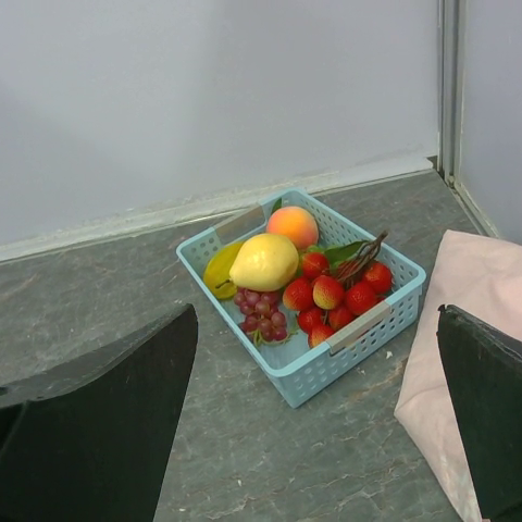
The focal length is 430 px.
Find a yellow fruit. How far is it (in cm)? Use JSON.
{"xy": [266, 263], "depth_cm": 52.7}
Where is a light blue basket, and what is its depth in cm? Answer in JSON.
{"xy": [300, 372], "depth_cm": 42.9}
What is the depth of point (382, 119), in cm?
77.0
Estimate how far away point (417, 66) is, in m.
0.72
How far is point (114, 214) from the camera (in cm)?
82.5
